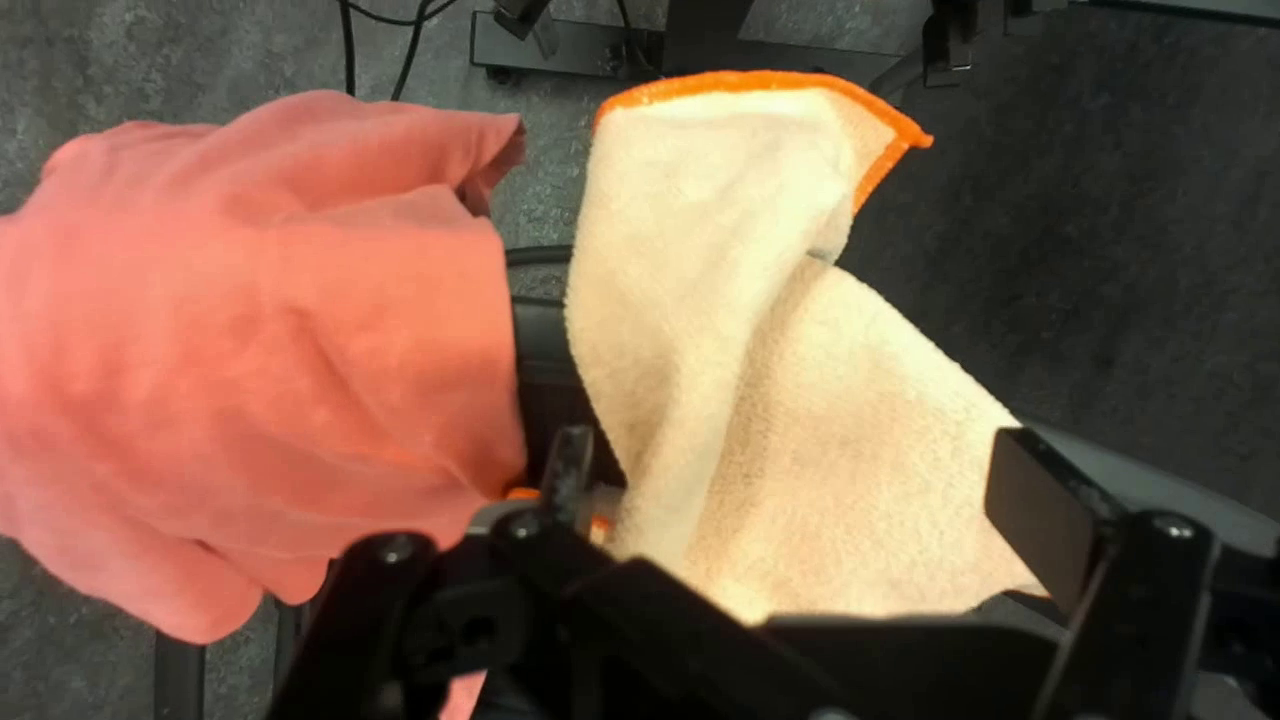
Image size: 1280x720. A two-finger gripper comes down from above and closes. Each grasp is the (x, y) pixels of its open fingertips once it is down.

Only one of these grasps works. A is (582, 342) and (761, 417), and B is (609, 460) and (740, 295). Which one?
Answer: A

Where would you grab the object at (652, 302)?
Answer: [[572, 342], [771, 416]]

